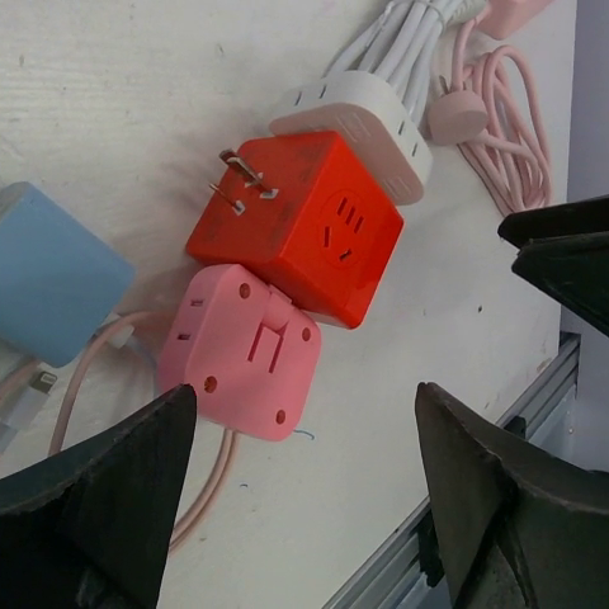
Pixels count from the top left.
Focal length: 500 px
[request] Would the light-blue charger sit on the left once the photo is rotated through 180 degrees? Format: JSON
[reply] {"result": "no"}
[request] Horizontally in the camera view, the space between the light-blue charger and the red cube socket lies on which side of the red cube socket, right or left? Format: JSON
[reply] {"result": "left"}
[request] If the arm must approach the white plug block near 358,114 from the side without crossing over the pink cube near 244,349 in the image, should it come from the left or right? Format: JSON
[reply] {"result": "right"}
[request] In 'from the camera, the pink cube near 244,349 is on the ___ of the white plug block near 358,114', which option is incorrect, right or left? Format: JSON
[reply] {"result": "right"}
[request] Trimming the image from the top edge downward, which of the red cube socket or the white plug block near 358,114 stays visible longer? Format: JSON
[reply] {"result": "the red cube socket"}
